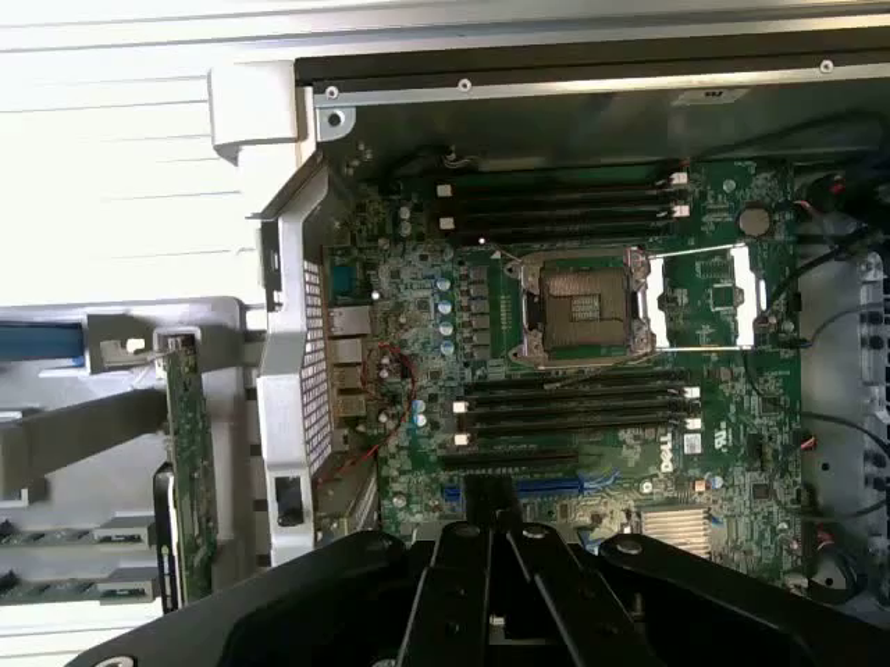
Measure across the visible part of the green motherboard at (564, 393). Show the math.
Real size ≈ 23.2 cm
Edge pixels: (557, 170), (569, 521)
Size in the image = √((569 - 557)² + (521 - 170)²) = 351 px
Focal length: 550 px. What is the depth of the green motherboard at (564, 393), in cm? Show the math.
Depth = focal length × real size / size in the image = 550 × 23.2 / 351 = 36.4 cm
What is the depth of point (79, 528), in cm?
37.2
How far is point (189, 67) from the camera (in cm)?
36.9
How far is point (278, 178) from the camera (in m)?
0.21
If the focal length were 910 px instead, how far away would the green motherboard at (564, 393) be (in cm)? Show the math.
Depth = focal length × real size / size in the image = 910 × 23.2 / 351 = 60.1 cm
